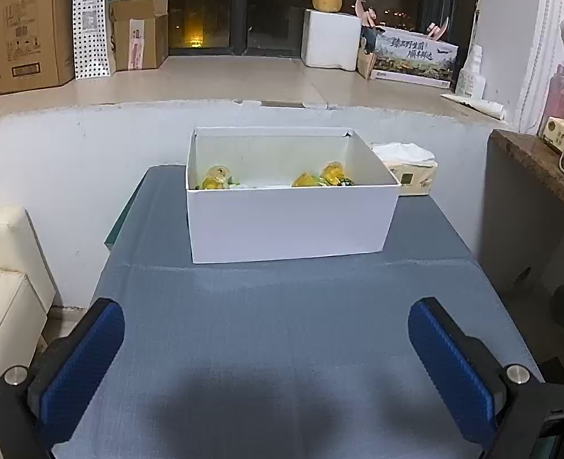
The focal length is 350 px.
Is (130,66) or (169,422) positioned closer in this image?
(169,422)

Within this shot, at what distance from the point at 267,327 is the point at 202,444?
0.525 feet

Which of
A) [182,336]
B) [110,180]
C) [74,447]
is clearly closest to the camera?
[74,447]

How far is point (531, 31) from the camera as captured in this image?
61.7 cm

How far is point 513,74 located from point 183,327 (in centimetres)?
97.7

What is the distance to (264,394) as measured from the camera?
329mm

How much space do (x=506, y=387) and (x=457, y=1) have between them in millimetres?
1349

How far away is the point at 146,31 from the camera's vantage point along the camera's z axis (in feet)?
2.588

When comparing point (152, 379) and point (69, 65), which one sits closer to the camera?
point (152, 379)

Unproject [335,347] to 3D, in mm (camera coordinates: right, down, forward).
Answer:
(62, 137, 382)

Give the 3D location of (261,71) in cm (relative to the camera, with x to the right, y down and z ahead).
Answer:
(-5.4, -43.8, 89.4)

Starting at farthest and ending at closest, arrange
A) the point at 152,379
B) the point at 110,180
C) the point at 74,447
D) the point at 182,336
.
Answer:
1. the point at 110,180
2. the point at 182,336
3. the point at 152,379
4. the point at 74,447

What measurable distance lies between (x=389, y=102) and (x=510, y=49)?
42.8cm

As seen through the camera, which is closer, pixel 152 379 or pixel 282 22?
pixel 152 379

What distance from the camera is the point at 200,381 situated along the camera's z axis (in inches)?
13.05

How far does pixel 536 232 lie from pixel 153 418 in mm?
1330

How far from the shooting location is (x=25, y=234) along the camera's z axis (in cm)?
71.8

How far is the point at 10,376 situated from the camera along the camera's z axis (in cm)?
6.3

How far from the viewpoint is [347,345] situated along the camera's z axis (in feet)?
1.263

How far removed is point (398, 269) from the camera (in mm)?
493

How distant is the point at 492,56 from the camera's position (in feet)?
2.573

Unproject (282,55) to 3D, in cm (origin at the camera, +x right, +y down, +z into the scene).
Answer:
(0.6, -59.6, 108.9)

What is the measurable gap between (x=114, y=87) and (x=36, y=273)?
0.553 metres
